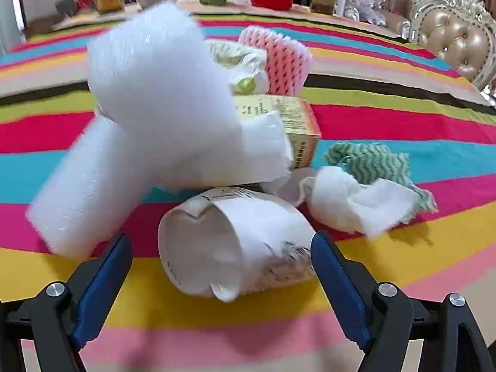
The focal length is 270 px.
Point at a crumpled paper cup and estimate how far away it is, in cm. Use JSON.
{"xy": [237, 244], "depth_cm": 10.2}
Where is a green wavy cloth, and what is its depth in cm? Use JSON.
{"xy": [370, 163], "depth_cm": 17.4}
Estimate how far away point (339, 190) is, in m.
0.151
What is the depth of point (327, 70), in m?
0.371
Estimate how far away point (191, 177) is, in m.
0.138
